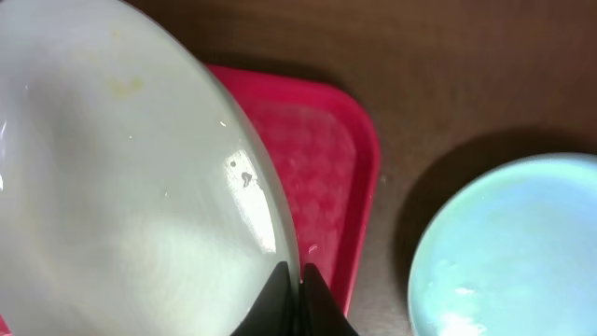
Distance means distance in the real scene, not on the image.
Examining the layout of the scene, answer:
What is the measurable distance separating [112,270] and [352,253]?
0.518 feet

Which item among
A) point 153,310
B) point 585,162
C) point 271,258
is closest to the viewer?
point 271,258

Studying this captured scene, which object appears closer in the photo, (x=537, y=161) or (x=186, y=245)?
(x=186, y=245)

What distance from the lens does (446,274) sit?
220mm

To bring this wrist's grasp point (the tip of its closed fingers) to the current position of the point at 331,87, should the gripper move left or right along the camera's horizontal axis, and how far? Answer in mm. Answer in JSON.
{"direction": "right", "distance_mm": 25}

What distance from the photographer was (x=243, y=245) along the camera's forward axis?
0.343ft

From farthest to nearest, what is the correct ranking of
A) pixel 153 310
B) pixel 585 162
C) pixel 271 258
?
pixel 585 162
pixel 153 310
pixel 271 258

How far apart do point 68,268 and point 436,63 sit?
245 millimetres

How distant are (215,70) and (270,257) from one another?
15.2 cm

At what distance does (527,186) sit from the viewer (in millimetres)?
205

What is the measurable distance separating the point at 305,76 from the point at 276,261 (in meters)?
0.155

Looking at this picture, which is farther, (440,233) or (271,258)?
(440,233)

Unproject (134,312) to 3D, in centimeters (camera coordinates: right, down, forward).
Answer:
(-6.9, 6.2, 12.8)

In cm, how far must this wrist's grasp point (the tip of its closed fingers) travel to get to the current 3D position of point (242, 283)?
2.5

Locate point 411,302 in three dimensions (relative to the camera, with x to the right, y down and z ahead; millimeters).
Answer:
(84, 98, 217)

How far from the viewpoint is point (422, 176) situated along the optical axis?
22.2cm

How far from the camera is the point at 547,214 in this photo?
210mm

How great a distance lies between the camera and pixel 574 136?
21.2 cm

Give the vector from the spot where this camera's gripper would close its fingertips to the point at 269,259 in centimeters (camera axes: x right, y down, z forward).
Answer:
(-0.9, -0.4, 0.6)

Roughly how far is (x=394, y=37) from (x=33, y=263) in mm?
242

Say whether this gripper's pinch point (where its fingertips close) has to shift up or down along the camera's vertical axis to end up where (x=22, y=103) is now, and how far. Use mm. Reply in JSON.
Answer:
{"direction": "up", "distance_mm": 61}

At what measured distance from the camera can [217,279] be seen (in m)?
0.113

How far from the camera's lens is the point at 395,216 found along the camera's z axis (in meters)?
0.226

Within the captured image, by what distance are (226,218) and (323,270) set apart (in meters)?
0.150

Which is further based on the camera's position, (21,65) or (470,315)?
(470,315)

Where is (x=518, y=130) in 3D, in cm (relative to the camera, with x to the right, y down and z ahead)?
(15.9, -2.6, 21.4)

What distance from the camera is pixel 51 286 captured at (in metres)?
0.131
